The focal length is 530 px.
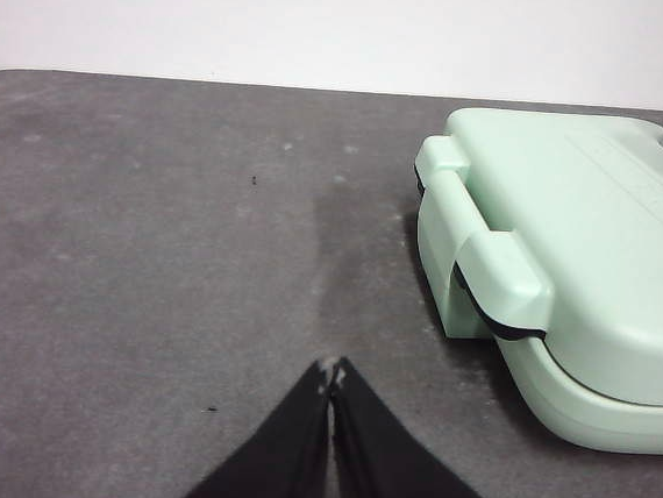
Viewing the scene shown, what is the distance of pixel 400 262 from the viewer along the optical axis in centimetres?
36.9

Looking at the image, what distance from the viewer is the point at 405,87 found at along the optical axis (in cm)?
70.7

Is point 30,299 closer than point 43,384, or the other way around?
point 43,384

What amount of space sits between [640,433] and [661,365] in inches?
1.59

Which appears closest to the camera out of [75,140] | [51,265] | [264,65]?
[51,265]

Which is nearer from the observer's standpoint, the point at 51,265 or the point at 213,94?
the point at 51,265

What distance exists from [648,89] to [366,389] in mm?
795

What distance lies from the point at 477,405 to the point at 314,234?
177mm

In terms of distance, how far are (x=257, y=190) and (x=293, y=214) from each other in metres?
0.049

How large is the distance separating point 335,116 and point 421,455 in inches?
22.11

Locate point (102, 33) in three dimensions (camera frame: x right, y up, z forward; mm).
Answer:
(-277, 262, 644)

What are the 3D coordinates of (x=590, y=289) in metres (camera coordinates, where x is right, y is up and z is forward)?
(0.105, -0.016, 0.215)

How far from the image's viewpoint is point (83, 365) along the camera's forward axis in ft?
0.881

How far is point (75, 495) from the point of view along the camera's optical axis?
21.3 centimetres

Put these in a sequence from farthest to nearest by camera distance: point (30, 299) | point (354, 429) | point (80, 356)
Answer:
1. point (30, 299)
2. point (80, 356)
3. point (354, 429)

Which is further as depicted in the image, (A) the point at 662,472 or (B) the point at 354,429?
(A) the point at 662,472

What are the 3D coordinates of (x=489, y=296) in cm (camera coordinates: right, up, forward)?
(7.0, -2.1, 23.5)

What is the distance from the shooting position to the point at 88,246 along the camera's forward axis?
0.356m

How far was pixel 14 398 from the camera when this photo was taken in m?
0.249

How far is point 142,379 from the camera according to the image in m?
0.264

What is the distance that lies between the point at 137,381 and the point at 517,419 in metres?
0.188

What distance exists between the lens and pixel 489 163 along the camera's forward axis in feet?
1.017

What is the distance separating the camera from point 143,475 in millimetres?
223
